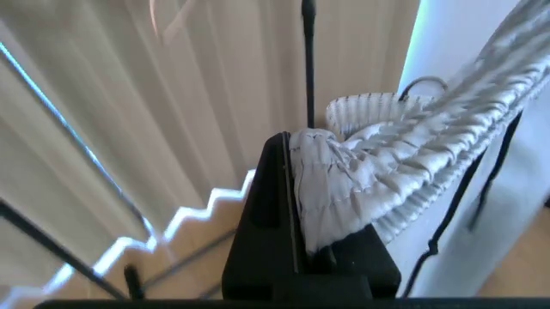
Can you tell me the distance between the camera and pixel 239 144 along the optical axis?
1.135 meters

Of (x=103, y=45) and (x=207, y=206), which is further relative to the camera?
(x=207, y=206)

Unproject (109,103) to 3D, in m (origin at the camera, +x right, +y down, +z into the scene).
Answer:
(-0.458, -0.143, 0.796)

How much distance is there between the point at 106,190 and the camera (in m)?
0.921

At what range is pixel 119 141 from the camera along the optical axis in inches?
34.31

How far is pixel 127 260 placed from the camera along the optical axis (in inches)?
43.64

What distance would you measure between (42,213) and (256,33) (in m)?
0.857

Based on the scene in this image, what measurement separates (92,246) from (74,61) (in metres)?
0.694

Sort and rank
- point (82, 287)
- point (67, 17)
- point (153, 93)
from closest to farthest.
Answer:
point (67, 17), point (153, 93), point (82, 287)

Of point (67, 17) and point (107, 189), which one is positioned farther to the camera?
point (107, 189)

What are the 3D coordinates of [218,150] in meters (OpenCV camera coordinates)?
(-0.197, -0.012, 1.057)

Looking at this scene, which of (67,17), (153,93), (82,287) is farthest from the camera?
(82,287)

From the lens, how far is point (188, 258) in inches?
42.66

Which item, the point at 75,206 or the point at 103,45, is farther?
the point at 75,206

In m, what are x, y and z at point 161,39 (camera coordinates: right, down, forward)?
(-0.293, -0.306, 0.754)

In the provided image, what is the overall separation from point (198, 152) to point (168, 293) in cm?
52.0

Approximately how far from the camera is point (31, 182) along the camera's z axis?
80.3 cm

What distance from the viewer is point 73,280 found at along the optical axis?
106.5 centimetres

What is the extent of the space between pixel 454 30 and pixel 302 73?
0.670m

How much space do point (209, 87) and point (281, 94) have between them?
0.955 ft

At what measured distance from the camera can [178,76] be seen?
2.740 feet

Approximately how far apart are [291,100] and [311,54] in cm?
39.2

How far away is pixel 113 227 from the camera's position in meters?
1.066
